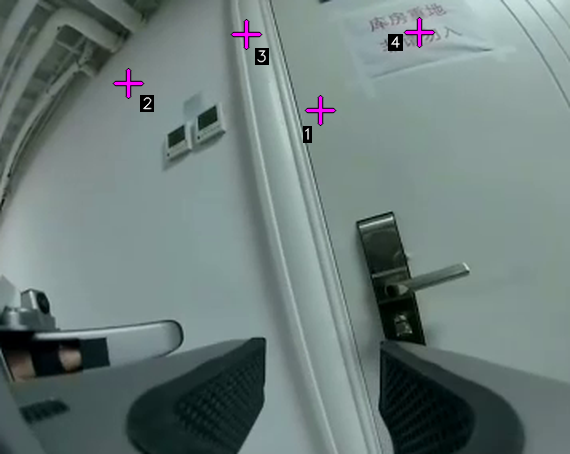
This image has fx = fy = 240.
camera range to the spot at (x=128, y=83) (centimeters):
81.3
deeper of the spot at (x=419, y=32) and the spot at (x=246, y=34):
spot at (x=246, y=34)
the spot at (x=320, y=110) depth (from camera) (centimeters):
47.7
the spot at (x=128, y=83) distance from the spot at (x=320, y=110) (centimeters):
83.8
